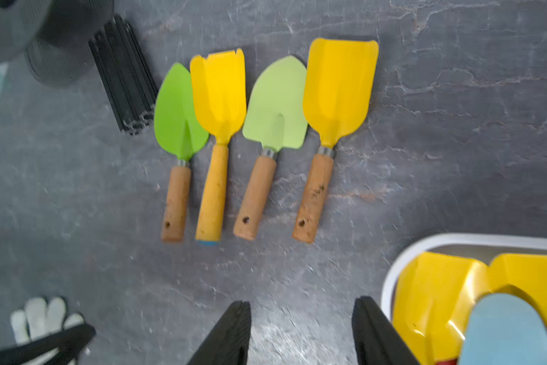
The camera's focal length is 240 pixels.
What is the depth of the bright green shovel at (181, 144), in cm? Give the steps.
Actual span ≈ 16.5 cm
Edges: (176, 63), (186, 207)
Span in the image = √((186 − 176)² + (207 − 63)²) = 144 px
Distance from the camera = focal length × actual span / span in the image = 240 × 16.5 / 144 = 27.5 cm
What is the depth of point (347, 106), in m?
0.239
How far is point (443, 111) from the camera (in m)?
0.226
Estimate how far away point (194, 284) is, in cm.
27.9
